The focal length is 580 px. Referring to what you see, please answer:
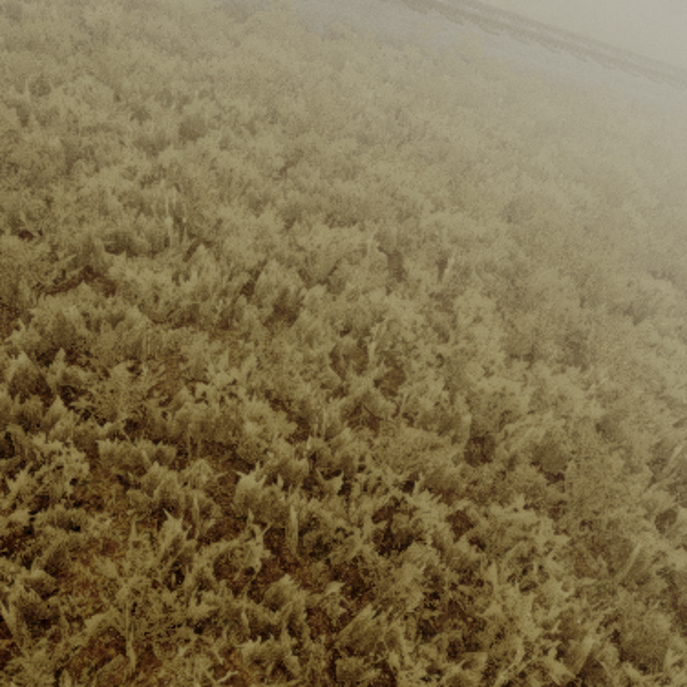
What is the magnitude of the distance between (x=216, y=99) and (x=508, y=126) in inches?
219

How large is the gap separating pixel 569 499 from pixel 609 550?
1.66 feet

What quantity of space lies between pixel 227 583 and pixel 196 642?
35 centimetres

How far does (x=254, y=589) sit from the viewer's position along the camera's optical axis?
3616 millimetres

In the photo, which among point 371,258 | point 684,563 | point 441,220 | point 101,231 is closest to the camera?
point 684,563

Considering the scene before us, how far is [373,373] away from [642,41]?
27.2m

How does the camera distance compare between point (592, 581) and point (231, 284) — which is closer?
point (592, 581)

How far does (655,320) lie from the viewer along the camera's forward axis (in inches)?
264

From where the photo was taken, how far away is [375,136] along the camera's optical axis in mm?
8477

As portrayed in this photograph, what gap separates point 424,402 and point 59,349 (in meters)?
2.76

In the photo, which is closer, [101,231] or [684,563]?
[684,563]

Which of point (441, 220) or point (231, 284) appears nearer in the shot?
point (231, 284)

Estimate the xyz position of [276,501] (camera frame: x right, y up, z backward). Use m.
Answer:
(-0.41, -0.99, -3.79)

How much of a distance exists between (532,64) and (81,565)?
46.6 feet

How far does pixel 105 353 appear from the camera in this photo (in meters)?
4.19

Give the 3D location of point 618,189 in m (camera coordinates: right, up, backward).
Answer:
(4.50, 2.53, -9.11)

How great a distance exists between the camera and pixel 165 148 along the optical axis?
618 centimetres

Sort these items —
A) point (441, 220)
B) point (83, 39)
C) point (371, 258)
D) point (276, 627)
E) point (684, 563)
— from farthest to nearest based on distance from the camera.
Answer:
point (83, 39)
point (441, 220)
point (371, 258)
point (684, 563)
point (276, 627)

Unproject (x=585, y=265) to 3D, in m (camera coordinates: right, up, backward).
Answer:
(3.00, 0.96, -6.95)

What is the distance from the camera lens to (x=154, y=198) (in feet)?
18.6

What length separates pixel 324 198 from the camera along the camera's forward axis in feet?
20.6

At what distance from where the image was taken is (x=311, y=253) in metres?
5.97

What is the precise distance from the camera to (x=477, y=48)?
12.2 metres
